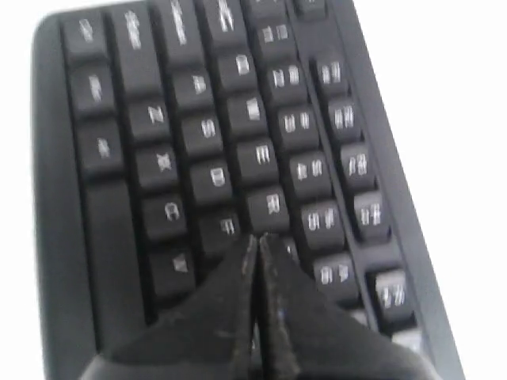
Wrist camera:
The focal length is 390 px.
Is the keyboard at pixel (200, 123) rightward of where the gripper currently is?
No.
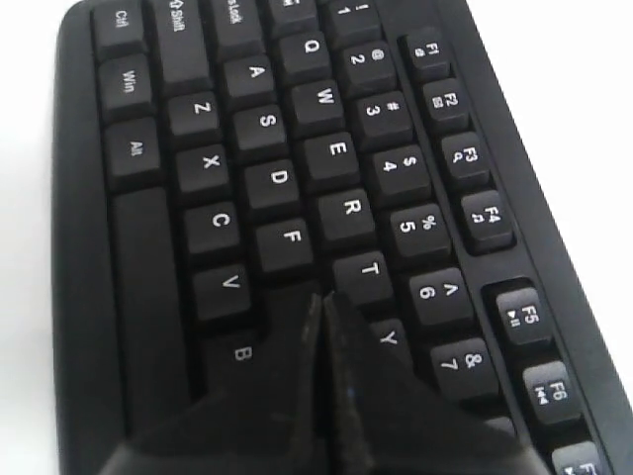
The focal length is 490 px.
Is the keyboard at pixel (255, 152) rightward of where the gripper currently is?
No.
